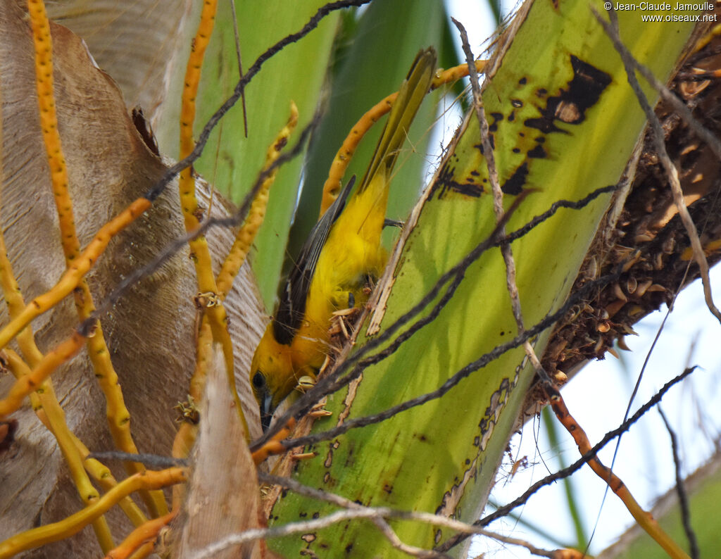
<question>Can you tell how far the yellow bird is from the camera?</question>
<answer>Roughly 18.8 inches.</answer>
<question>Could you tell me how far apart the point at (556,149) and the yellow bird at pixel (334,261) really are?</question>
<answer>Roughly 7.8 inches.</answer>
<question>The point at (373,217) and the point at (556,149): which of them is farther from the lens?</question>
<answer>The point at (373,217).</answer>
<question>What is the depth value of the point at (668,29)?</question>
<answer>Roughly 11.5 inches.</answer>
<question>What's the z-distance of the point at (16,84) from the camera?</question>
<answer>Roughly 12.7 inches.</answer>
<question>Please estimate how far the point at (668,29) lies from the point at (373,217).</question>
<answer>Roughly 8.2 inches.</answer>
